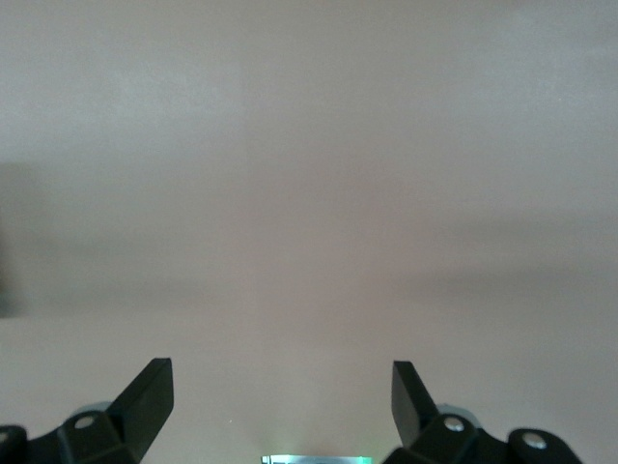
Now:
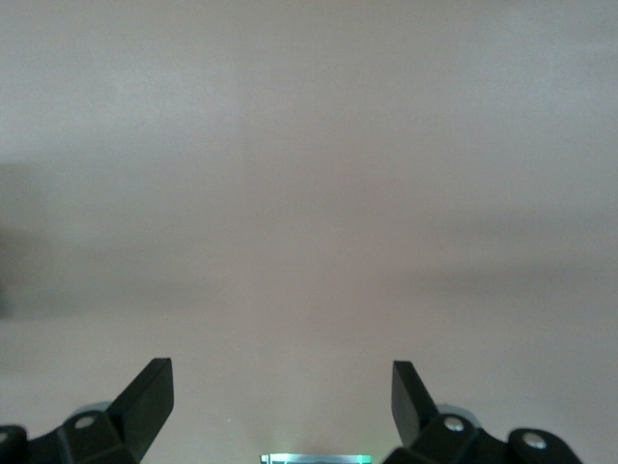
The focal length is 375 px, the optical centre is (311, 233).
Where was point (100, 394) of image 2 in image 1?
[100, 394]
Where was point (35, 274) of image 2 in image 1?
[38, 273]
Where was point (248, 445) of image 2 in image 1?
[249, 446]
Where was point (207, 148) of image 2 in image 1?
[211, 148]
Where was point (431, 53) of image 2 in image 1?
[436, 56]
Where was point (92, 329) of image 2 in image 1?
[94, 328]
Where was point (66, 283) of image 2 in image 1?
[69, 282]
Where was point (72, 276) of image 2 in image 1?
[75, 276]
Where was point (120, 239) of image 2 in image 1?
[123, 238]
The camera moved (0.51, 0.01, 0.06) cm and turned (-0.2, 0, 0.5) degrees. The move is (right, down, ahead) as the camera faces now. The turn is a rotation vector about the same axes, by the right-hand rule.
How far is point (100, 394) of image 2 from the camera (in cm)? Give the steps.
In image 1: (100, 394)
Lens distortion: small
Corrected for the turn = (100, 394) rotated by (0.2, 0, -0.5) degrees = (102, 394)
Parallax in x = 102 - 100 = 2 px, too small to triangulate
Depth by eye ≈ 65.9 cm
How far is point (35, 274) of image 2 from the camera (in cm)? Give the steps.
In image 1: (38, 273)
Lens distortion: small
Corrected for the turn = (38, 273) rotated by (0.2, 0, -0.5) degrees = (38, 274)
Parallax in x = 38 - 35 = 3 px, too small to triangulate
Depth by eye ≈ 60.7 cm
